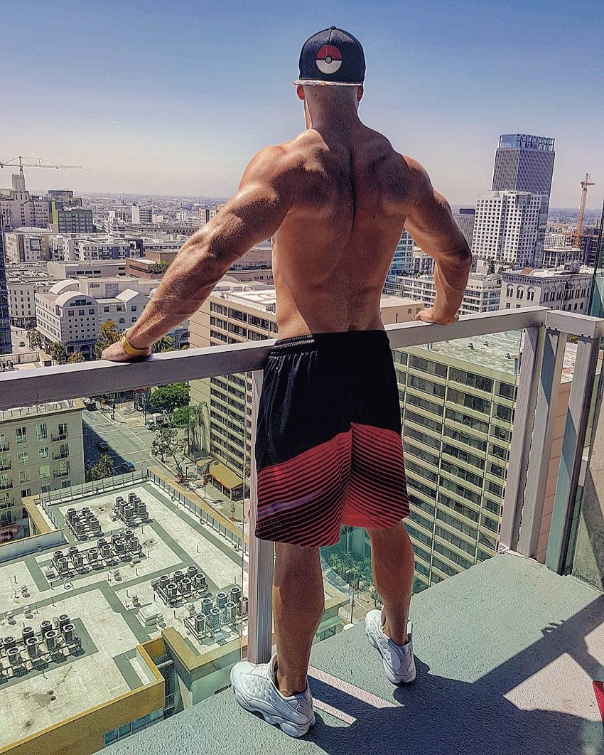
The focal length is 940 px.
lens-to-black snapback cap at pixel (331, 60) distance (cm): 233
measured depth of the black shorts at pixel (328, 438) (cm): 242
estimated depth of the white sneaker at pixel (271, 698) (cm): 261
est. distance the railing post at pixel (259, 556) to the black shorts at pixel (328, 438) (cm): 54
the railing post at pixel (259, 556) observed depth (cm): 276
the surface at (155, 574) z-depth (cm): 247
measured depth of the surface at (274, 166) (cm): 224
the white sneaker at pixel (271, 698) to the black snapback cap at pixel (331, 60) dist (cm): 171
